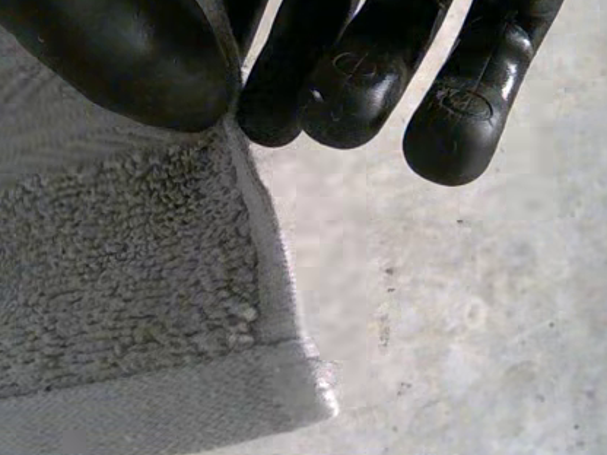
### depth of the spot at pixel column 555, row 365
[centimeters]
Roughly 80.5 cm from the viewpoint.

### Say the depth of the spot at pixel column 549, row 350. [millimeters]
Approximately 801 mm.

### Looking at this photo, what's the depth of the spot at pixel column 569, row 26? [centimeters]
Estimated at 78.0 cm.

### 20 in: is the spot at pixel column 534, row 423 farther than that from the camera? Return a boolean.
True

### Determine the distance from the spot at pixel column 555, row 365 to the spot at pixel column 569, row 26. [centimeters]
They're about 45.7 cm apart.

